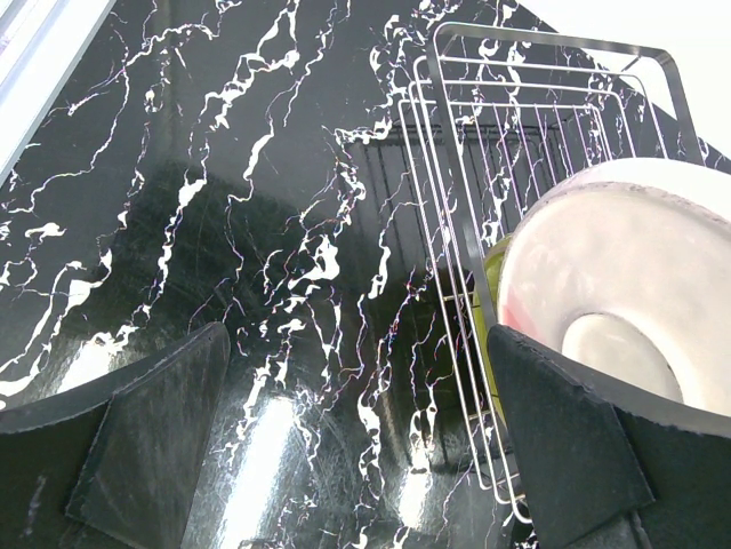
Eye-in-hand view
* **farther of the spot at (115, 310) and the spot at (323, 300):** spot at (323, 300)
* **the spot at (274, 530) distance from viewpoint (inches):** 13
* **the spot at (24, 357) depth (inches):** 12
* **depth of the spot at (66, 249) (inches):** 12
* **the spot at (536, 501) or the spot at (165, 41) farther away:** spot at (165, 41)
